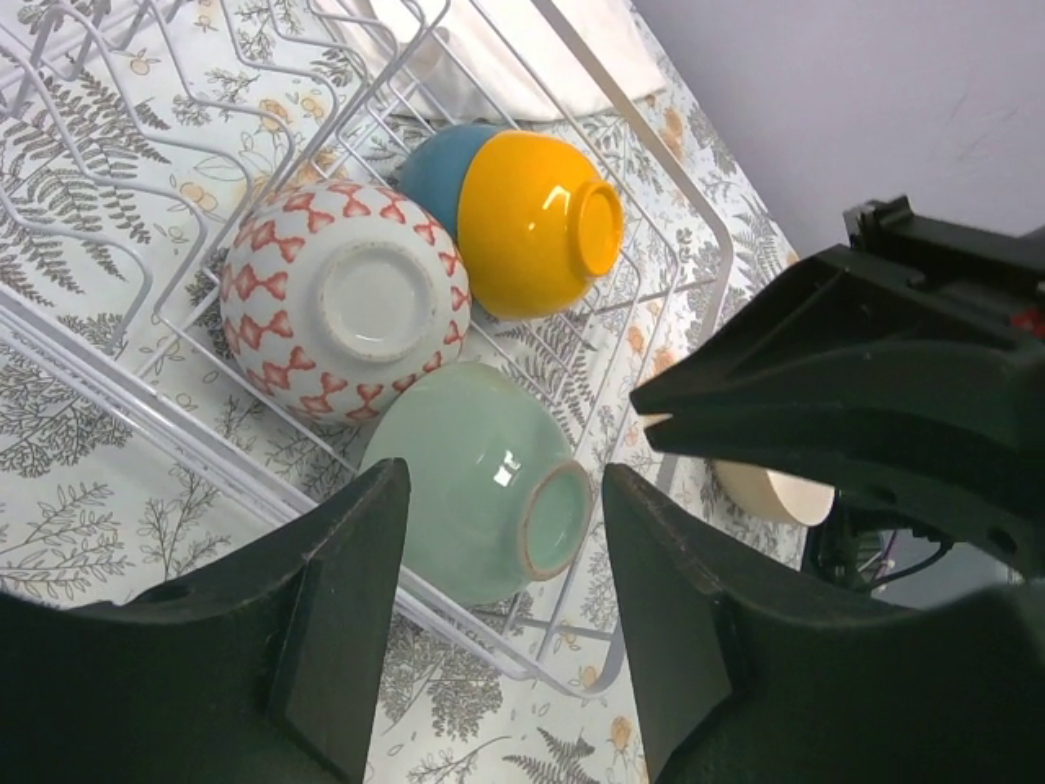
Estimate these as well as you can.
- Would you mind estimating how wide the white bowl near [346, 301] is?
(A) 6.8 in
(B) 2.5 in
(C) 4.1 in
- C
- Camera distance of the white cloth near [546, 57]?
(A) 10.5 in
(B) 19.8 in
- B
- which is nearer, the beige bowl near [768, 494] or the orange-yellow bowl near [539, 216]
(A) the beige bowl
(B) the orange-yellow bowl
- B
- How far does the camera sit from the pale green bowl near [498, 489]?
(A) 5.4 in
(B) 10.2 in
(C) 19.2 in
- B
